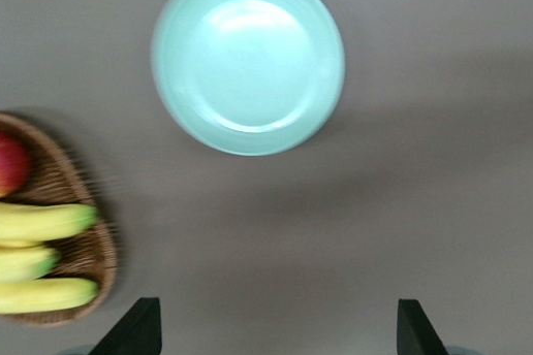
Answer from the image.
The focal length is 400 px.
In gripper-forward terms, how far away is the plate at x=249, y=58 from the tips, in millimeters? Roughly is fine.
290
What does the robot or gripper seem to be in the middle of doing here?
It seems to be moving over a table, perhaps to transfer fruit between a basket and a dish.
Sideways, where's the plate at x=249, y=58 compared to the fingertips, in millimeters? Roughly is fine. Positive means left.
52
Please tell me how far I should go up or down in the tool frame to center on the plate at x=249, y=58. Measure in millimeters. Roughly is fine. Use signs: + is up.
145
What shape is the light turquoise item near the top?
It is round, like a circle.
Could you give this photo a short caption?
Fruit basket and turquoise plate on grey surface
